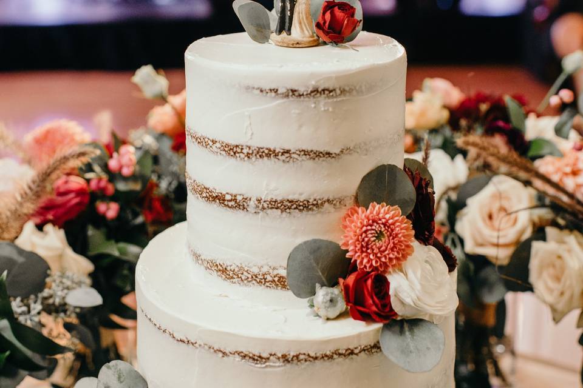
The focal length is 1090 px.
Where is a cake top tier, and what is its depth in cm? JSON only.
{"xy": [295, 59], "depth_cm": 72.7}
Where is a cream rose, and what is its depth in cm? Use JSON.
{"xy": [496, 219], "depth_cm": 93.0}
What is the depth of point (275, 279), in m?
0.749
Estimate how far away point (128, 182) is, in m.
0.949
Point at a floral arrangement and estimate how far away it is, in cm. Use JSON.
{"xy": [385, 265], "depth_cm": 72.1}
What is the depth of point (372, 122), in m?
0.730
